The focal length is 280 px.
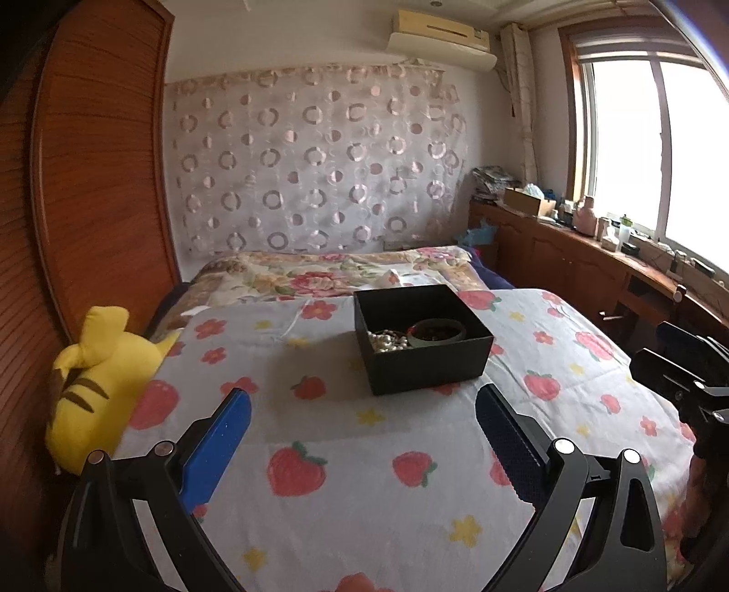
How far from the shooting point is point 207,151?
1568mm

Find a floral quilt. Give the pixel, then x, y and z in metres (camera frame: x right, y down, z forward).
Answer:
(327, 270), at (-0.169, -0.182, 1.296)

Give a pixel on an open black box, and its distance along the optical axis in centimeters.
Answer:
(423, 359), 25.7 centimeters

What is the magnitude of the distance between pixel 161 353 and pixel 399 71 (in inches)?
88.89

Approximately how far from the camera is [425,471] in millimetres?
196

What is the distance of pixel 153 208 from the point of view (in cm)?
86.4

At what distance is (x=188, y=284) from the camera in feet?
3.66

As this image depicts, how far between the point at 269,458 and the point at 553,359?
35.4cm

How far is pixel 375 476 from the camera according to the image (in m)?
0.19

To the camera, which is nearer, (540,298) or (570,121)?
(540,298)

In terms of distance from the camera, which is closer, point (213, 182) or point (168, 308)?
point (168, 308)

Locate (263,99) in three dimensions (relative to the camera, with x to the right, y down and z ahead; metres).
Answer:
(-0.712, -1.493, 1.476)

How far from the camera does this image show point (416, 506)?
0.17 m

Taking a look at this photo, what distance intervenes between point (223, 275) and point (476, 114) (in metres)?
2.21

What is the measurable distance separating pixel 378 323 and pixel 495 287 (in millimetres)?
972

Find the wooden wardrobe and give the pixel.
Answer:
(91, 160)

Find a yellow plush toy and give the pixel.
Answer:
(100, 377)

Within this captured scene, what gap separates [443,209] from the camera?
2108mm

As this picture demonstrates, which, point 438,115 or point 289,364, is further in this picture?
point 438,115

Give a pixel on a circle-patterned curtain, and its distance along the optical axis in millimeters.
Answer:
[318,160], 1792 millimeters

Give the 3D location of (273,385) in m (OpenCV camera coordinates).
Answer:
(-0.097, 0.081, 0.282)

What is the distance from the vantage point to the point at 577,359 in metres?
0.30

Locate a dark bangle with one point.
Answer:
(437, 329)
